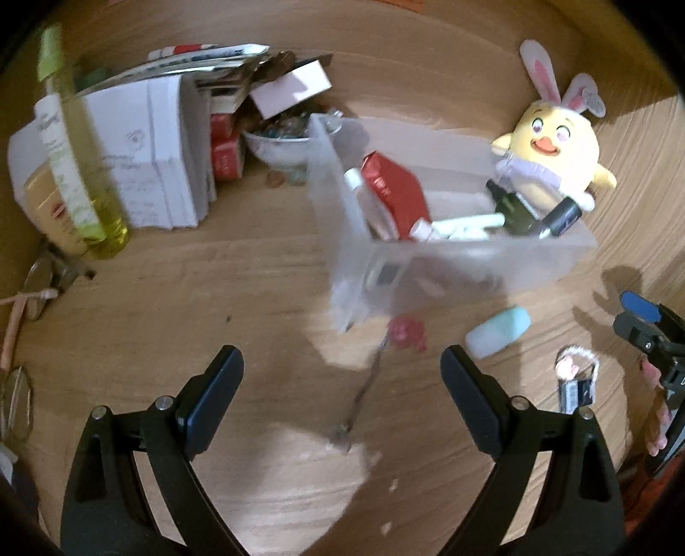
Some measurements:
Along the camera's viewing axis, the pink flower charm @ (x=406, y=334) is 171 mm out.
The z-distance from the camera to the mint-green tube @ (x=498, y=332) is 165 mm.
Measured from the camera, the spot at pixel (x=276, y=81) is 190 mm away.
Looking through the camera, the spot at pixel (x=508, y=408) is about 63 mm away.
